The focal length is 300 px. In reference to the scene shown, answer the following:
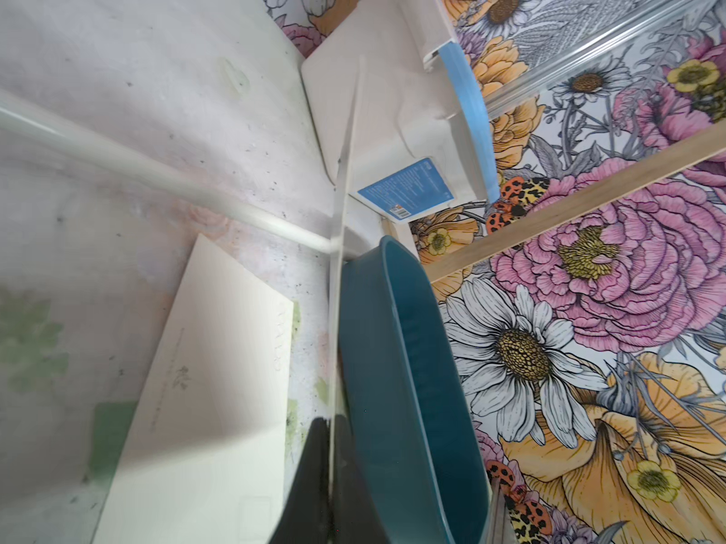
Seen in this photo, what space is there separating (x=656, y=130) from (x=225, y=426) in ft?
2.814

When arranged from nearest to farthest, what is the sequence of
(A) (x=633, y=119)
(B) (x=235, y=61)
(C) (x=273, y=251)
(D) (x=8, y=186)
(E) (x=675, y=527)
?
(D) (x=8, y=186) < (C) (x=273, y=251) < (B) (x=235, y=61) < (E) (x=675, y=527) < (A) (x=633, y=119)

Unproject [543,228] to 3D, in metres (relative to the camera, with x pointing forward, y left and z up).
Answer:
(0.431, -0.236, 0.055)

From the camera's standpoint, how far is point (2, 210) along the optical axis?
9.9cm

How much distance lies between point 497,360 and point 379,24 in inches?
25.00

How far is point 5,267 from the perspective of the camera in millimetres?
96

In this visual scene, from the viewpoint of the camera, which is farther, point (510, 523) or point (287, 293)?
point (510, 523)

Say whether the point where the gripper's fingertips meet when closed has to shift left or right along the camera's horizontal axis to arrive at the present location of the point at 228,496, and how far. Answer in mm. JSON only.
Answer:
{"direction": "left", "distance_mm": 56}

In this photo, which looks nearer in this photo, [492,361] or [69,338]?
[69,338]

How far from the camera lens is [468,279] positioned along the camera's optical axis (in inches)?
29.60

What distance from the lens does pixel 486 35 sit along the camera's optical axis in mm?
591

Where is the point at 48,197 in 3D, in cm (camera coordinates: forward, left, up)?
(11.3, 13.1, 2.9)

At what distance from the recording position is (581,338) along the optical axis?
651 millimetres

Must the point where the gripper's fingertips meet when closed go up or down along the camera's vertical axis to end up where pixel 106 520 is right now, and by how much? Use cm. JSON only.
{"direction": "down", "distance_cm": 3.6}

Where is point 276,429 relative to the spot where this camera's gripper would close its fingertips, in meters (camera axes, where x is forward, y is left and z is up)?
(0.089, 0.044, -0.042)

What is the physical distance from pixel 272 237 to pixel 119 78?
131mm

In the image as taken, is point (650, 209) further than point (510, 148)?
No

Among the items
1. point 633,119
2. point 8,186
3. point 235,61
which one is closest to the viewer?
point 8,186

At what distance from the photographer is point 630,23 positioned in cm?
65.0

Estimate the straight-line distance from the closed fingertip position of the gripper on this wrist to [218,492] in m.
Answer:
0.090

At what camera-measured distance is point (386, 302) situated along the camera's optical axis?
0.819 feet

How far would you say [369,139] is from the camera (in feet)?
1.159

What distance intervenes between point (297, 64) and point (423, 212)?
30.8 centimetres

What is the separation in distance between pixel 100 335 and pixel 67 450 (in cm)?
3.9

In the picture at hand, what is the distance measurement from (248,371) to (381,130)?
0.918 ft

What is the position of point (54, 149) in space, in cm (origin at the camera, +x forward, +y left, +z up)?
(11.9, 13.6, 5.1)

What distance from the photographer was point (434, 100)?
313 mm
